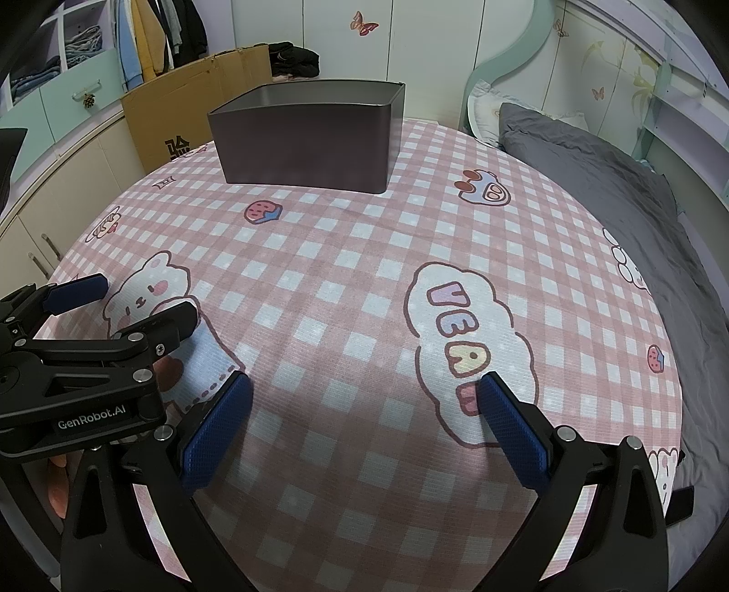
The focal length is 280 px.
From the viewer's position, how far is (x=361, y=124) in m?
0.154

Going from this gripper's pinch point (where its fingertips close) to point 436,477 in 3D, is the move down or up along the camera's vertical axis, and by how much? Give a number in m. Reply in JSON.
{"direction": "down", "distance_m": 0.032}

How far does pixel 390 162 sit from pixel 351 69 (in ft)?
4.094

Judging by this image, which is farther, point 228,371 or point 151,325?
point 228,371

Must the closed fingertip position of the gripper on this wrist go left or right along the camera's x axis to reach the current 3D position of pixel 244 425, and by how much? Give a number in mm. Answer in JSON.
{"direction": "left", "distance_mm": 50}

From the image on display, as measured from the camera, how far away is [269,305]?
0.446 ft

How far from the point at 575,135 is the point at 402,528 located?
134.2 cm

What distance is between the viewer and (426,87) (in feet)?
3.381

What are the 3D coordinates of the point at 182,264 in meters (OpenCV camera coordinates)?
(-0.117, -0.021, 0.154)

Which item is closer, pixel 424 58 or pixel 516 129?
pixel 516 129

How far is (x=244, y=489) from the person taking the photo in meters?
0.084

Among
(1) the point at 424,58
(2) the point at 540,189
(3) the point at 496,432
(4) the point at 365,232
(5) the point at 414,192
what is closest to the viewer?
(3) the point at 496,432

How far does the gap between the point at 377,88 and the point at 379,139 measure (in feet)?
0.306

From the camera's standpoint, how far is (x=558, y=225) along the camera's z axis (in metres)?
0.185

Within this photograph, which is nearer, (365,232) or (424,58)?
(365,232)

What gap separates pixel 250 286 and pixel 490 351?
0.413ft

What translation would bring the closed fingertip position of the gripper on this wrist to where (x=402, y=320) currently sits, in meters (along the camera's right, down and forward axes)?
(0.017, -0.025, 0.002)

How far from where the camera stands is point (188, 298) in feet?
0.453

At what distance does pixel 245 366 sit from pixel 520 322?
137mm

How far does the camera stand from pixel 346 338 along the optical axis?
0.126 metres

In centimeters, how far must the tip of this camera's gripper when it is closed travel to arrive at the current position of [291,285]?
5.9

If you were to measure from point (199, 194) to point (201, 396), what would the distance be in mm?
179

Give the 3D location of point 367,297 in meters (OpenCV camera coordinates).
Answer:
(0.002, 0.000, 0.139)

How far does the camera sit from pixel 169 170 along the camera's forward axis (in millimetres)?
242

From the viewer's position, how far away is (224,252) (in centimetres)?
15.9

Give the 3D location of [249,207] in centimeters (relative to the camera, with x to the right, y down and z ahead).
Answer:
(-8.2, -6.4, 18.5)

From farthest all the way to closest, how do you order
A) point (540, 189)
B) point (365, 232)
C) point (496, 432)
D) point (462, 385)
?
1. point (540, 189)
2. point (365, 232)
3. point (462, 385)
4. point (496, 432)
